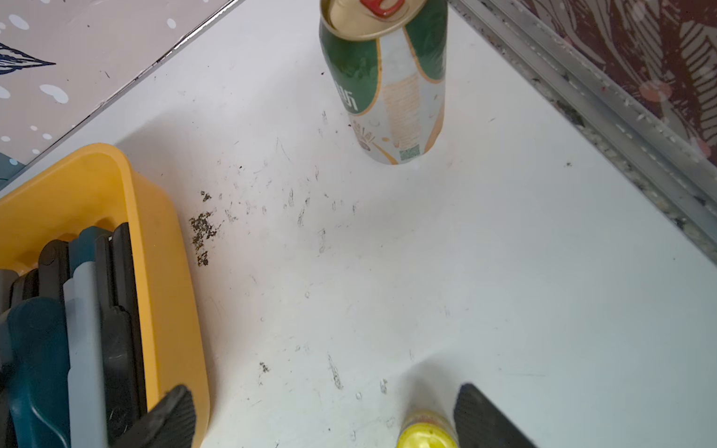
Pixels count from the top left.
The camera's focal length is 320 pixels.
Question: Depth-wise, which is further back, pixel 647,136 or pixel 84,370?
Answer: pixel 647,136

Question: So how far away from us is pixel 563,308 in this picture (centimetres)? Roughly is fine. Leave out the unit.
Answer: 20

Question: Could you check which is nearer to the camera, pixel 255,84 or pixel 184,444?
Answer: pixel 184,444

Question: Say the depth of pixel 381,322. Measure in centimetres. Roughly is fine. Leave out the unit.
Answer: 22

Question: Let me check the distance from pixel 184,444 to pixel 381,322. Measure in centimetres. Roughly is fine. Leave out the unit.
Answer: 15

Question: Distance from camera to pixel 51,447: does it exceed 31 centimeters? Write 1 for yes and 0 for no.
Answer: 0

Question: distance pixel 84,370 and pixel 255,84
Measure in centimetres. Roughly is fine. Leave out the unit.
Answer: 26

